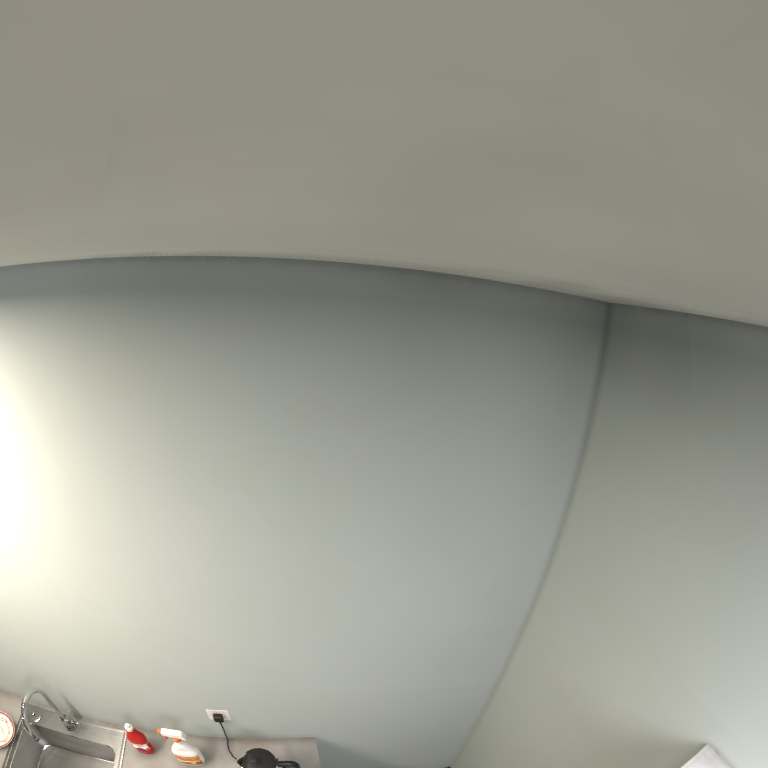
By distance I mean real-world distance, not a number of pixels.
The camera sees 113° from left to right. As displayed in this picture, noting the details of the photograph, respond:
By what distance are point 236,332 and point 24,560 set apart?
93.0cm

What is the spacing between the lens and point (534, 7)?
0.043 m

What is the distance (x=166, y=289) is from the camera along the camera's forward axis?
25.76 inches

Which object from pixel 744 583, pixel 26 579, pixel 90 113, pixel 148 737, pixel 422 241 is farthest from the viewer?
pixel 148 737

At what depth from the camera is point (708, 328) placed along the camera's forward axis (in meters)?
0.606

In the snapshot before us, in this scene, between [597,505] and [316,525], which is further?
[597,505]

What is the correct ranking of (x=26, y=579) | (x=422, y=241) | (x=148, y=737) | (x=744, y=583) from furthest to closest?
(x=148, y=737)
(x=26, y=579)
(x=744, y=583)
(x=422, y=241)

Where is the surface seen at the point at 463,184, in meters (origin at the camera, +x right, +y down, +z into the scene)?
(0.038, -0.095, 0.166)

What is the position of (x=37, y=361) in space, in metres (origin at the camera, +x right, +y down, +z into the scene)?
(-0.744, -0.048, 0.606)

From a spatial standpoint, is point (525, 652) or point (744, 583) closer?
point (744, 583)

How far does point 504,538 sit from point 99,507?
3.449 feet

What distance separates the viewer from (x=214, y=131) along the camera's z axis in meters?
0.110

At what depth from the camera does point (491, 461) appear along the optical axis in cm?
92.0

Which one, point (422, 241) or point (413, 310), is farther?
point (413, 310)

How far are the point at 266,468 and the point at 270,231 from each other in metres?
0.557

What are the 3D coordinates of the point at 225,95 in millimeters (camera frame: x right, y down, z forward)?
(-46, -83, 85)

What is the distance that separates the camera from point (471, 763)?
1.270m

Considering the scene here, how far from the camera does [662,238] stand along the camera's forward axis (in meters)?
0.180

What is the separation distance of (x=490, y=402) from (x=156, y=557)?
2.918ft

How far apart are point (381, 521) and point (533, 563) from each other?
55.2 cm

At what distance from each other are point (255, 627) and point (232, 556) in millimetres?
265

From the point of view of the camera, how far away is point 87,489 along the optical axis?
69.5 cm

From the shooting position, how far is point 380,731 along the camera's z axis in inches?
45.96
